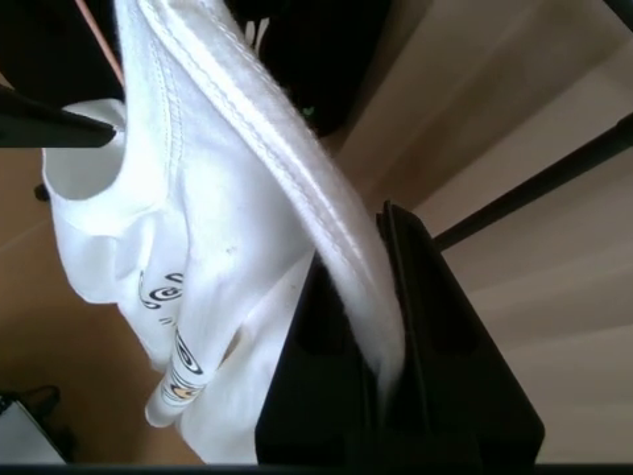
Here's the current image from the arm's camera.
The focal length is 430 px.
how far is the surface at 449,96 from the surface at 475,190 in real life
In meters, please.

0.171

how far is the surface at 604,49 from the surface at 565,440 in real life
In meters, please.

0.938

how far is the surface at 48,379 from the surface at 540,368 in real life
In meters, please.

1.179

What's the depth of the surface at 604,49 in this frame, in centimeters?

45.5

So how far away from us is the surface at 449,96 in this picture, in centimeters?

65.8

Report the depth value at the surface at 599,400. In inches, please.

32.5

